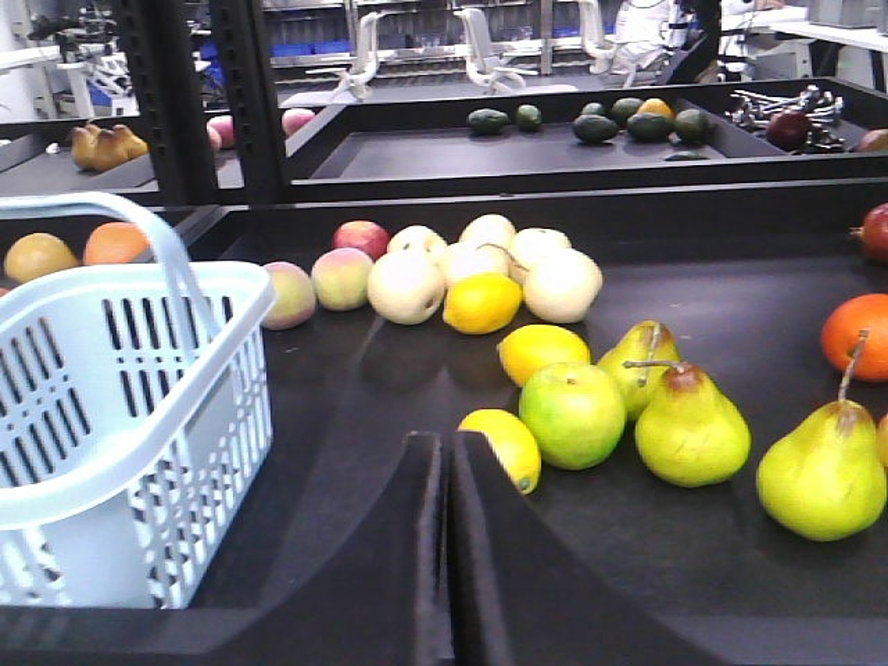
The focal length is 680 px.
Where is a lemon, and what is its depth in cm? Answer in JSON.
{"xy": [514, 443], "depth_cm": 48.8}
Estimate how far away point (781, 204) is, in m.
0.928
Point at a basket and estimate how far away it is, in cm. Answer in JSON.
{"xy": [140, 346], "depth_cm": 57.4}
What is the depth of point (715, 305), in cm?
77.2
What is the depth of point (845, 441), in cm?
42.6
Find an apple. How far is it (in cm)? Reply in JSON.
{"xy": [572, 408], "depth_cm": 49.9}
